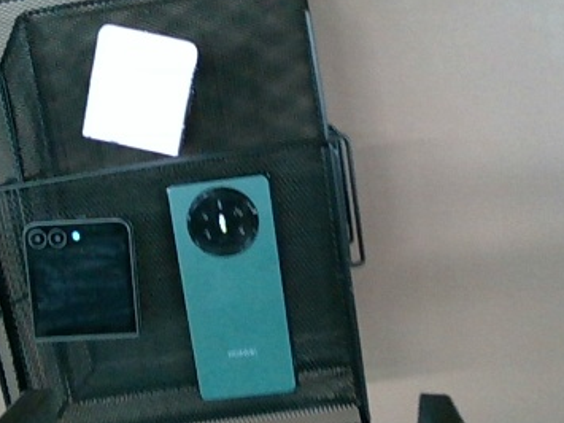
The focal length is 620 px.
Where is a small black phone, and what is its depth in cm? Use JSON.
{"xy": [80, 261], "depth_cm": 41.2}
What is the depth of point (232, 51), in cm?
52.9
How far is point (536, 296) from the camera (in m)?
0.556
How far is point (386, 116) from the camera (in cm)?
53.5
